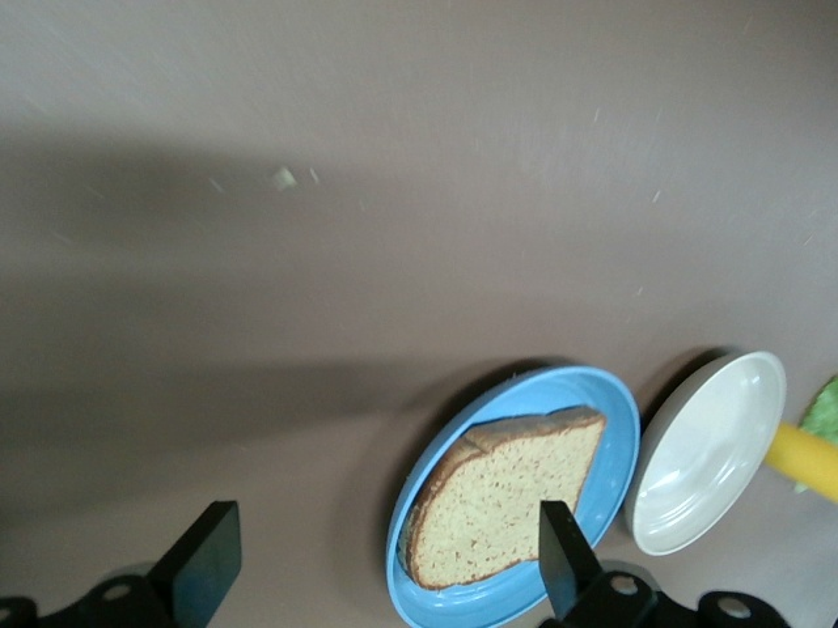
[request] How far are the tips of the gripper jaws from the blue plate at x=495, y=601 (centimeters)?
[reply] 25.2 cm.
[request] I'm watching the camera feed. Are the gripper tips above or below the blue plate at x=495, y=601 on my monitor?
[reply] Above.
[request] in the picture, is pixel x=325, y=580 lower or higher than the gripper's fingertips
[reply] Lower.
